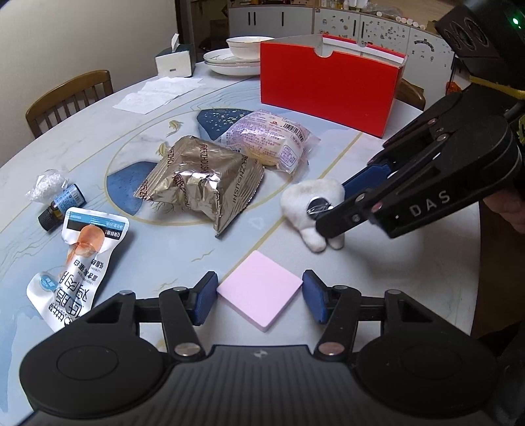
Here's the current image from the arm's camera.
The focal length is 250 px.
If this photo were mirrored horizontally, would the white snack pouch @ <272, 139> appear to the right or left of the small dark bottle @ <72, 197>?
left
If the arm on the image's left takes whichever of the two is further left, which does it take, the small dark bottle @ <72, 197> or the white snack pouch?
the small dark bottle
